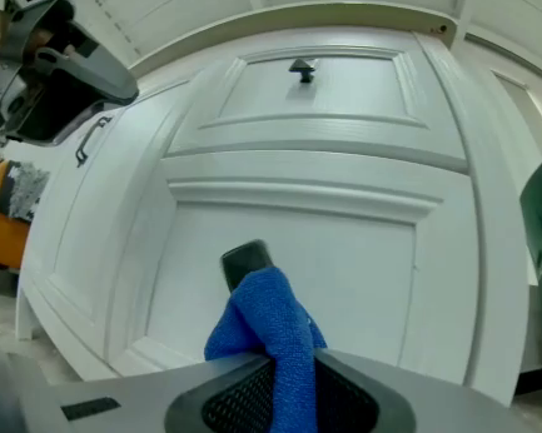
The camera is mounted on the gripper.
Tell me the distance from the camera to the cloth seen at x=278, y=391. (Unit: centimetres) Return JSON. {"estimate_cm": 7.4}
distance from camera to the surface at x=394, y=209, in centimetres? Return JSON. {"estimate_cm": 11.2}
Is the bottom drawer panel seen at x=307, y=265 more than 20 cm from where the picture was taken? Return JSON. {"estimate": false}
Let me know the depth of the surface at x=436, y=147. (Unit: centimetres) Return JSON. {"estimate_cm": 12.1}
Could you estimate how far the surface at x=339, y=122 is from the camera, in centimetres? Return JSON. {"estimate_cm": 15.3}
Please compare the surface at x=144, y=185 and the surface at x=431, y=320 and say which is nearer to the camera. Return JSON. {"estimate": "surface at x=431, y=320"}
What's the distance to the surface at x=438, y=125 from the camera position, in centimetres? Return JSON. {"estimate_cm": 12.9}
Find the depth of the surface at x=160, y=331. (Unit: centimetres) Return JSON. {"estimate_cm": 12.7}
